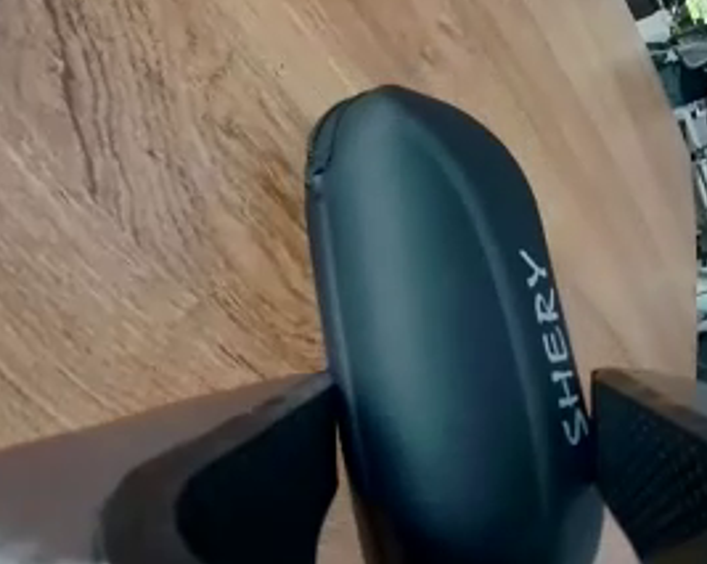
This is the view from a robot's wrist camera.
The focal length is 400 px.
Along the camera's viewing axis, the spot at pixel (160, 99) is 11.5 centimetres out.
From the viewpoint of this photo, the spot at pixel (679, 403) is 6.9 centimetres away.
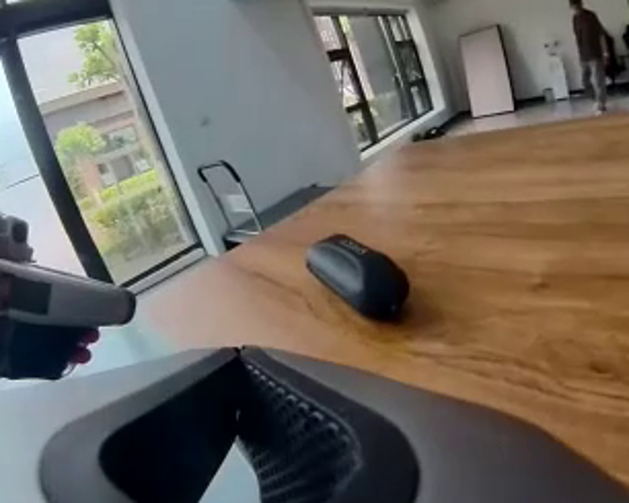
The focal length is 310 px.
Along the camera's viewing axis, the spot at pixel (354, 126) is 375.4 centimetres out.
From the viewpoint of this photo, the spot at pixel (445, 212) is 46.7 centimetres away.
